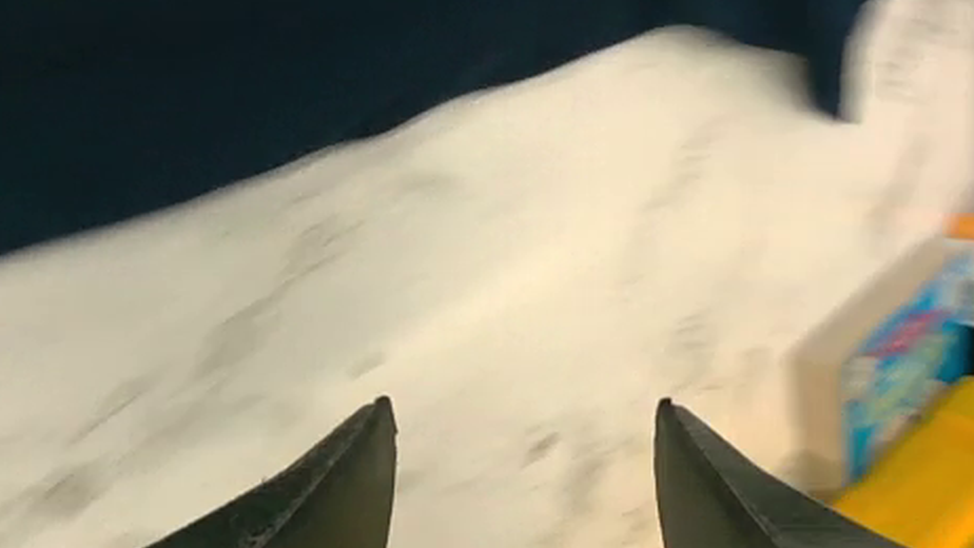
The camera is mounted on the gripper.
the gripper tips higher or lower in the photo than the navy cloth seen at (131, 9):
lower
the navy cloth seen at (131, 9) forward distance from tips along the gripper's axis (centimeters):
7.9
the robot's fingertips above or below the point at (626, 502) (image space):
above
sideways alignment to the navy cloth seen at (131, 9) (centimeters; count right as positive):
-8.1
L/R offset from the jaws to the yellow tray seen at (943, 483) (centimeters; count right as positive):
+18.9
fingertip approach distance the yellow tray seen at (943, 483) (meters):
0.102
